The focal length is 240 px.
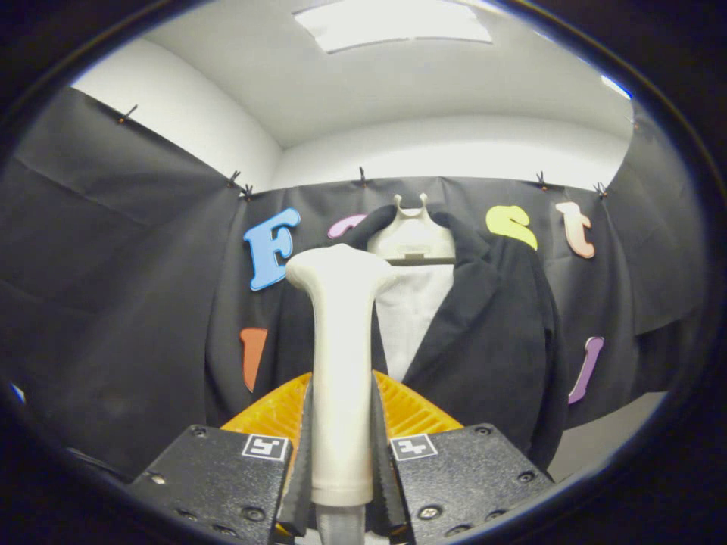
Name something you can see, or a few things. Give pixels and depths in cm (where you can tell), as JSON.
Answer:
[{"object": "black booth cloth", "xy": [104, 303]}, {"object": "garment steamer", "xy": [340, 334], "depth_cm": 12.9}, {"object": "white mannequin form", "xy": [412, 242], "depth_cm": 35.7}, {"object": "pale floor strip", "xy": [601, 431]}, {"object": "light panel", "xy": [392, 26]}, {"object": "dark jacket", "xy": [491, 325], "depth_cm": 25.9}]

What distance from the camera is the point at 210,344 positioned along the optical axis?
689 mm

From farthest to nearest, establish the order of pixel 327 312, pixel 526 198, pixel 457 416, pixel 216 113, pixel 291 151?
pixel 291 151 > pixel 216 113 > pixel 526 198 > pixel 457 416 > pixel 327 312

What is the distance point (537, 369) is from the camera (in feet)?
0.713

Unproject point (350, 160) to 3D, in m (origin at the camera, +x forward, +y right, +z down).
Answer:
(1.357, -0.070, -0.796)

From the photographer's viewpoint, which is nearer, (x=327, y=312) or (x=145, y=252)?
(x=327, y=312)

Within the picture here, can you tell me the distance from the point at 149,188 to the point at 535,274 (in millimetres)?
1064

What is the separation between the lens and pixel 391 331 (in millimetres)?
288

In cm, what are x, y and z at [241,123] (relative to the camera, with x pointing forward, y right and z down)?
(129.8, -87.0, -128.9)

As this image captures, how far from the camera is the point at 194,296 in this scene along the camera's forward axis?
695 millimetres

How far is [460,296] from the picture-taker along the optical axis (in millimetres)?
271

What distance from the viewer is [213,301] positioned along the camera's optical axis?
763mm

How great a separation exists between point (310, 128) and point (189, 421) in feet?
7.266

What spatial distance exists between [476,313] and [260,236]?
0.875 meters

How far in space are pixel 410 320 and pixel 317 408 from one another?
0.686 feet

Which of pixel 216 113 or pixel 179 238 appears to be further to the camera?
pixel 216 113

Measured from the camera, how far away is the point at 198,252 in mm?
743

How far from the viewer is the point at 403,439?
0.204 ft
